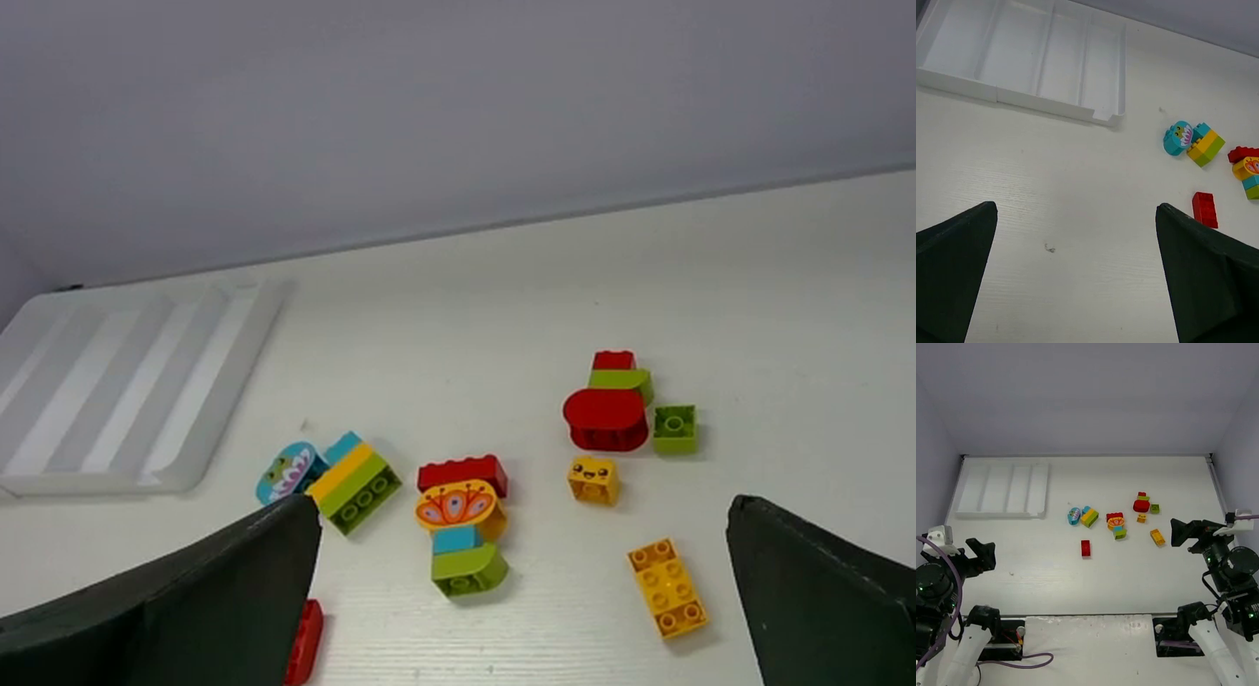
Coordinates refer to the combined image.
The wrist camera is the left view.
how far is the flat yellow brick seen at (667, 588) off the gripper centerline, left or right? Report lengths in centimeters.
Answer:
right 9.3
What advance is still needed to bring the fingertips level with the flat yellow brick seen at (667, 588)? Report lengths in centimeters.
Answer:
12.1
